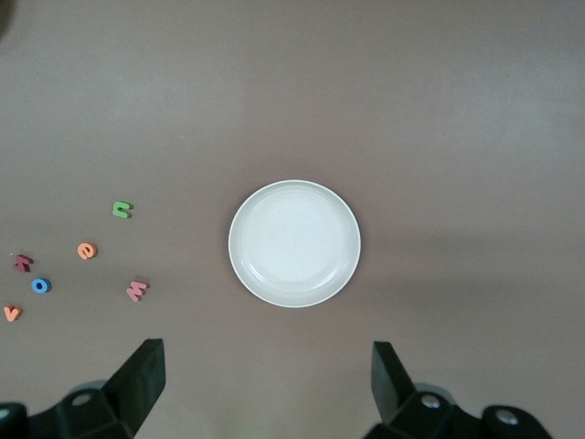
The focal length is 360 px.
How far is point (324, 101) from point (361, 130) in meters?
0.068

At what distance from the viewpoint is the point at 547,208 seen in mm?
537

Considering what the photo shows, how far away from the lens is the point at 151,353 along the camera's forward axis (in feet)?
0.442

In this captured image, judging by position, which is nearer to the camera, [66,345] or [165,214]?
[165,214]

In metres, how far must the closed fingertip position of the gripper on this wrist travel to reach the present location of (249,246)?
0.392

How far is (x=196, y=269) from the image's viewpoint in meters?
0.567

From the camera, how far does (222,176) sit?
0.537 meters

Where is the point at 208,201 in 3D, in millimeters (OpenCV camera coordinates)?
(-132, -30, 545)

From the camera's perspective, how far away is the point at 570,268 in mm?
554

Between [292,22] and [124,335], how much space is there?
21.98 inches

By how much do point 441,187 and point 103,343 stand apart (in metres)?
0.607

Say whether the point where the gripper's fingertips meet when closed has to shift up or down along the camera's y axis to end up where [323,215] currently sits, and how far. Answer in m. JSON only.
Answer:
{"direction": "up", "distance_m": 0.068}

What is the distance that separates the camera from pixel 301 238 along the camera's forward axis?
1.805 ft

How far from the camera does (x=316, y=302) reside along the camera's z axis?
21.65 inches

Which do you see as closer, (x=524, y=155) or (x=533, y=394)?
(x=524, y=155)

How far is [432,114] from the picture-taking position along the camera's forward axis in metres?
0.514

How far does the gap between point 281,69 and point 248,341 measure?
16.99 inches

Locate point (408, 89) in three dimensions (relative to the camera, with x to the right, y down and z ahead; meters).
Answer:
(0.163, -0.190, 0.508)

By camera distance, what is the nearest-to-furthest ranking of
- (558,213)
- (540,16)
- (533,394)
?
(540,16) < (558,213) < (533,394)

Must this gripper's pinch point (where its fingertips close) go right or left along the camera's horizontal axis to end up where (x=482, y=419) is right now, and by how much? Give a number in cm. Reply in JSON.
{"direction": "right", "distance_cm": 6.4}

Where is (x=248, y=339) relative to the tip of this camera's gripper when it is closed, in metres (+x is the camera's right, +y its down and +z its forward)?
(-0.067, 0.138, 0.425)

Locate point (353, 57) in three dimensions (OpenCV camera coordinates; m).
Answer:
(0.083, -0.233, 0.501)

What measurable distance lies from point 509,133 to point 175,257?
1.779ft

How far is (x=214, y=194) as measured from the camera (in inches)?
21.35

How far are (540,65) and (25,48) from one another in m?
0.740

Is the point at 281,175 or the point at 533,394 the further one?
the point at 533,394

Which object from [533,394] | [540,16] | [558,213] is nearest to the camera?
[540,16]
